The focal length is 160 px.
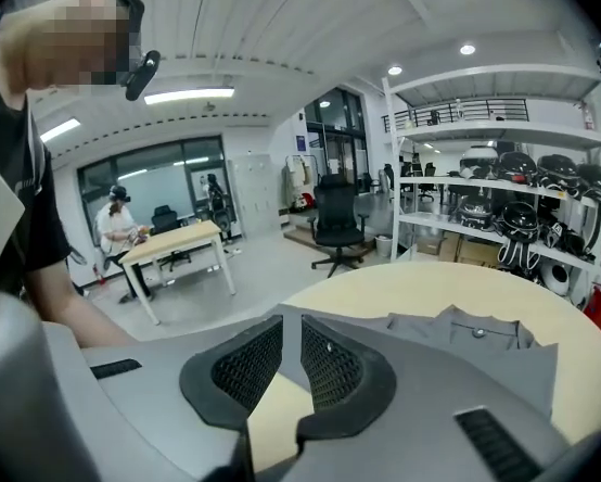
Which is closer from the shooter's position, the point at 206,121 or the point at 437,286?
the point at 437,286

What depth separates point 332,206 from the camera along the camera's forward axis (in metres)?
1.989

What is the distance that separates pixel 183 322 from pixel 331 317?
1655mm

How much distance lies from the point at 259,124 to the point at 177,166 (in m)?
2.298

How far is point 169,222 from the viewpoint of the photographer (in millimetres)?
2631

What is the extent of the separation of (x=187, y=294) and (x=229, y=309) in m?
0.756

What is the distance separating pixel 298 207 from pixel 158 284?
140.34 inches

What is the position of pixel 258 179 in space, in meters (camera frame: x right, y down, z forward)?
(-0.925, -1.375, 3.461)

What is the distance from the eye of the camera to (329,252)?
2.413 m

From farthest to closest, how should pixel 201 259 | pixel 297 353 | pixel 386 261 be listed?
pixel 201 259 → pixel 386 261 → pixel 297 353

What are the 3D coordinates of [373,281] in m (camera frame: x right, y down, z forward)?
(0.225, 0.125, 0.478)

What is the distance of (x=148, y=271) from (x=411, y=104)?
4.827 metres

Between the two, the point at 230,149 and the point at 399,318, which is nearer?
the point at 399,318

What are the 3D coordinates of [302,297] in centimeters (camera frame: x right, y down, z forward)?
(0.6, 16.5, 46.2)

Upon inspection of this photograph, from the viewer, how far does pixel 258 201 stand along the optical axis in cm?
356.0

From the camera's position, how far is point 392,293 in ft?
1.354

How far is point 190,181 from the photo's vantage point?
326.4 centimetres

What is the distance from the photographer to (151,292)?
5.843 feet

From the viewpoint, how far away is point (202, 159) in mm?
3312

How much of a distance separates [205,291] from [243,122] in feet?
12.775

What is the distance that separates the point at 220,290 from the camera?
1.808 meters

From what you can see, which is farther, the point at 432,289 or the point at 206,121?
the point at 206,121

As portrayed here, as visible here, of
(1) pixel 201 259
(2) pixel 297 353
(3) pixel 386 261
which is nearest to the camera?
(2) pixel 297 353
